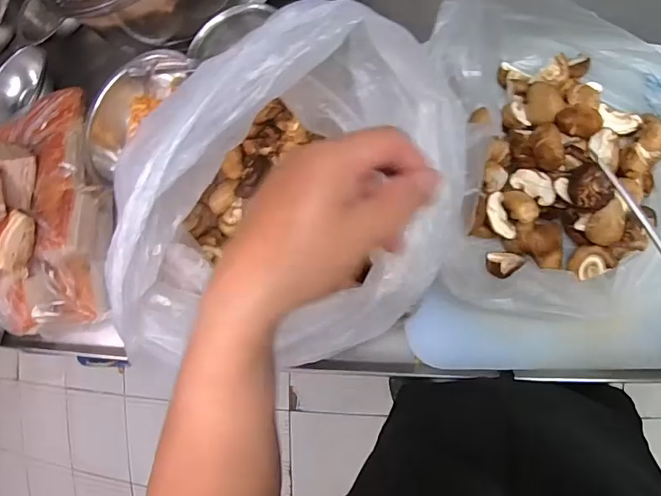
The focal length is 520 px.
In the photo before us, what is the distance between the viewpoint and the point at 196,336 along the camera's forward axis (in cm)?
27.7

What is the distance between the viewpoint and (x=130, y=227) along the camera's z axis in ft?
1.094

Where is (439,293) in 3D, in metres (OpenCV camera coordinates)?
(0.092, 0.038, 0.426)

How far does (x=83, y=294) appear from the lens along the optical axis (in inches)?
21.66

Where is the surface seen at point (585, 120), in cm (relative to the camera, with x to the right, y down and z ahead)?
(21.1, -11.5, 39.1)

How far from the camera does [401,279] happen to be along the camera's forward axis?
38.1cm

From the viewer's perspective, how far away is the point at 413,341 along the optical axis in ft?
1.517

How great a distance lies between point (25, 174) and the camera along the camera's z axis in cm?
53.6

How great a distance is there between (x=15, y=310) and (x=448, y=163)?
0.505 metres

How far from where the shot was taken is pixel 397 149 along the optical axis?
269mm

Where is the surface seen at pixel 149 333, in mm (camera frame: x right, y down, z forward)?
(-154, 67, 412)

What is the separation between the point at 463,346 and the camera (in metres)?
0.442

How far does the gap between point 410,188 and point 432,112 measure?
112 millimetres

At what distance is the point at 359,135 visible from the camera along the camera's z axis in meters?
0.257

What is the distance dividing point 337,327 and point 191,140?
0.586 ft
